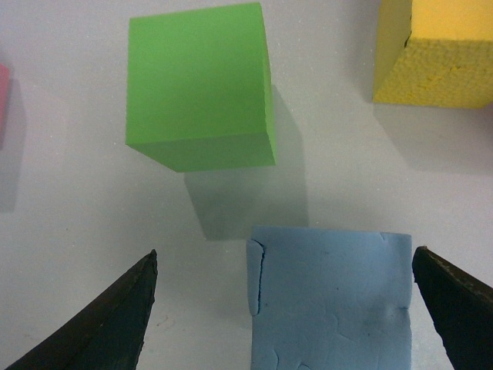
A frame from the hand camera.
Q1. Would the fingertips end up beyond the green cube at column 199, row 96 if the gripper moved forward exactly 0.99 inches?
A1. no

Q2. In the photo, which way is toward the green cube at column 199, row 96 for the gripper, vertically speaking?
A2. up

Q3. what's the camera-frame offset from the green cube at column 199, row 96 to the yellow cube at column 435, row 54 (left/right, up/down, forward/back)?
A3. right by 4 inches; up by 1 inch; back by 0 inches

